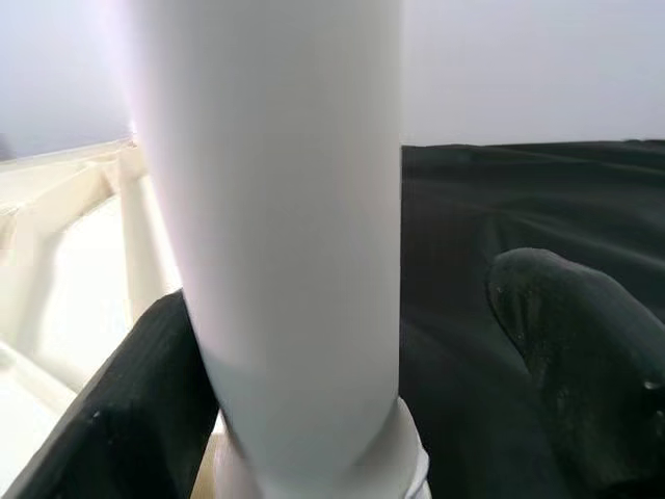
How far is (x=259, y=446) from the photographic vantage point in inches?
2.87

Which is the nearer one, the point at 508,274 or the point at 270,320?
the point at 270,320

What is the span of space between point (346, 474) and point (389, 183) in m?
0.05

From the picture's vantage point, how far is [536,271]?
0.274 ft

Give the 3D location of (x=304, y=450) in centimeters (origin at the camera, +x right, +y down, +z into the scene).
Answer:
(-0.5, 3.6, 7.3)

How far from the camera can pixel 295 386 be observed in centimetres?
6.7

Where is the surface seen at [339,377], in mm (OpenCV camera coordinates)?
(1, 21, 67)

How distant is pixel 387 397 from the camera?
77 millimetres

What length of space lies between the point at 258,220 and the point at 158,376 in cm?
2.8

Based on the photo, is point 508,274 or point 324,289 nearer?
point 324,289

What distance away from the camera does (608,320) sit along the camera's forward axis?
65 millimetres

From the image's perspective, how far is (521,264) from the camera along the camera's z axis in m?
0.09

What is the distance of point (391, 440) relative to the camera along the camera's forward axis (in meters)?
0.08

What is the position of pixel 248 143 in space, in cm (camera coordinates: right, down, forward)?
(-1.1, -1.3, 5.5)

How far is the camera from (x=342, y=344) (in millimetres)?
64

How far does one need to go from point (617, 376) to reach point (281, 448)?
2.13 inches

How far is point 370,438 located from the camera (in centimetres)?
7.5

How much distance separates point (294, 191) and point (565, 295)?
5.2cm

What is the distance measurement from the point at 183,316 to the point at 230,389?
1.5cm
